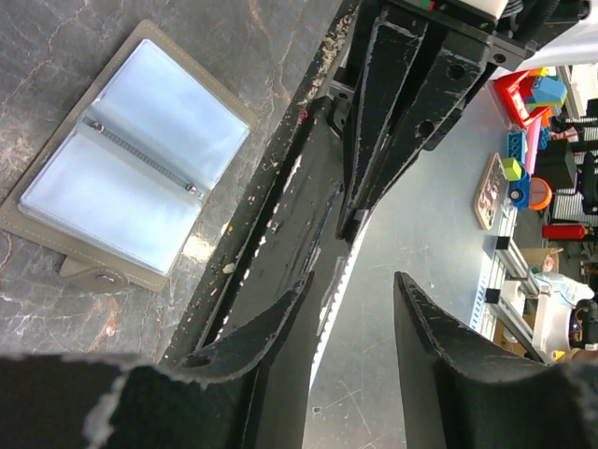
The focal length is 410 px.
The span of the holder at column 130, row 160 along its longest direction is 16.8 cm.
